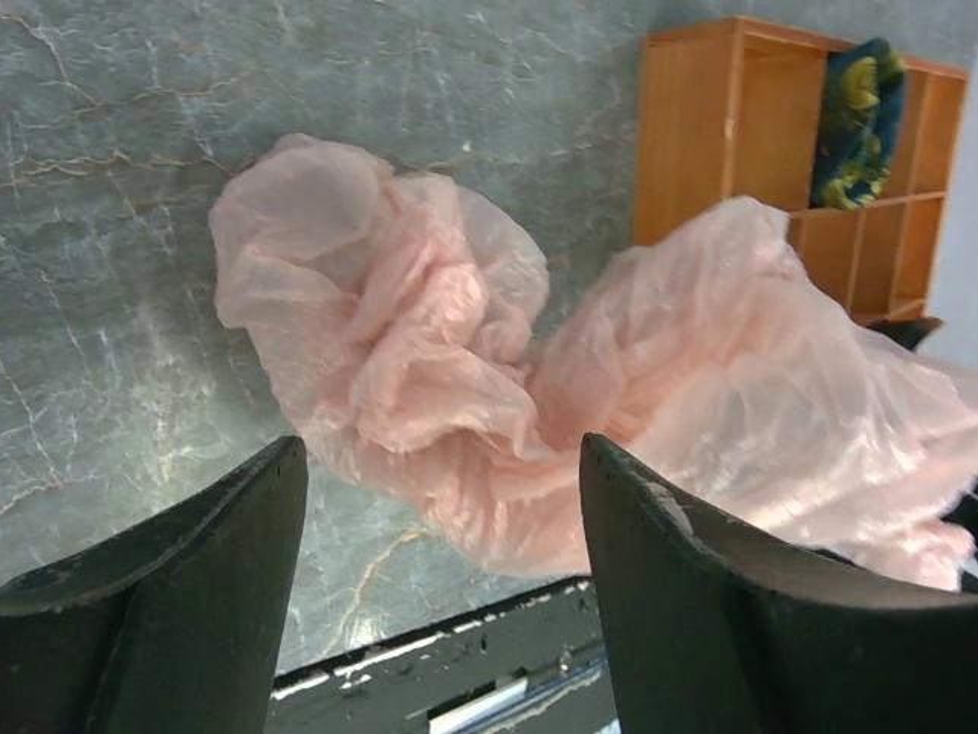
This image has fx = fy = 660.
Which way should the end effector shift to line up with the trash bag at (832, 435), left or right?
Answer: right
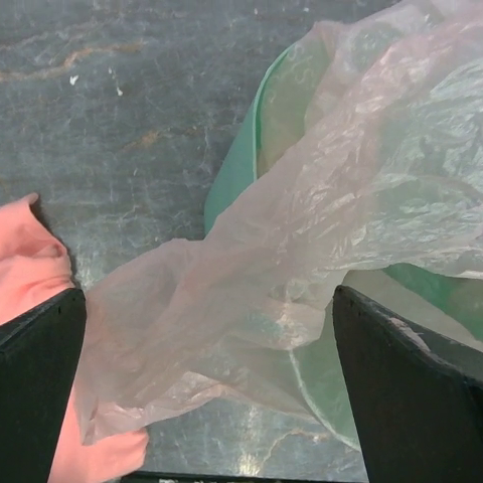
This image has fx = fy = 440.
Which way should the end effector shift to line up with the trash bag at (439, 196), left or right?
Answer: right
